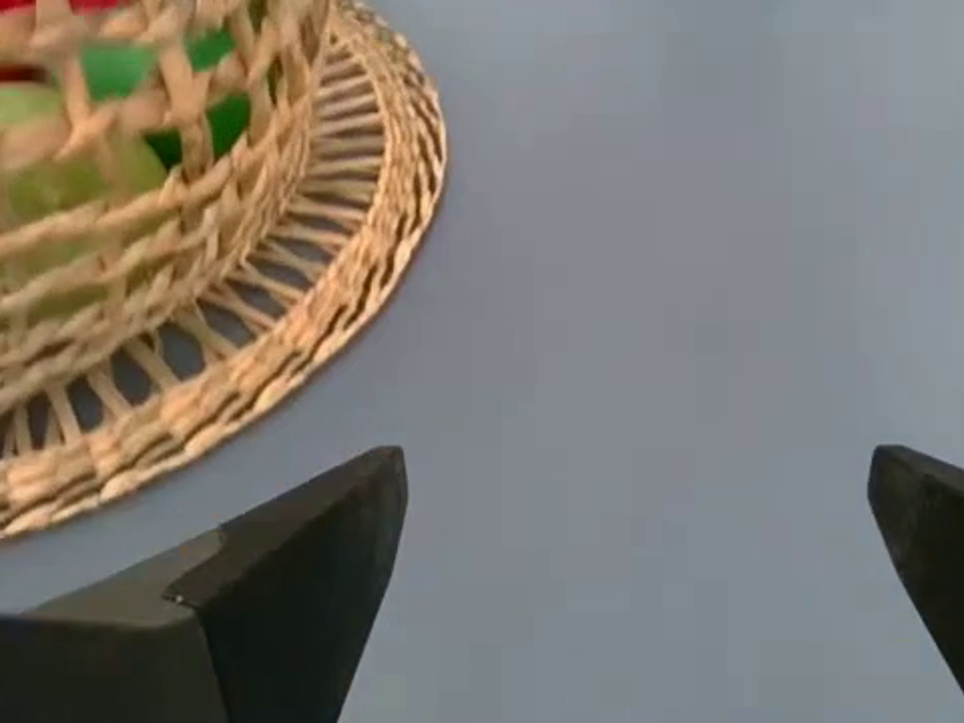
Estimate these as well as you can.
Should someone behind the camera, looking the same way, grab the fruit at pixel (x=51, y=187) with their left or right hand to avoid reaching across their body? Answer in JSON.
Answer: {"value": "left"}
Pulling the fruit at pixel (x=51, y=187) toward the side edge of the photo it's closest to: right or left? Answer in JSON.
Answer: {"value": "left"}
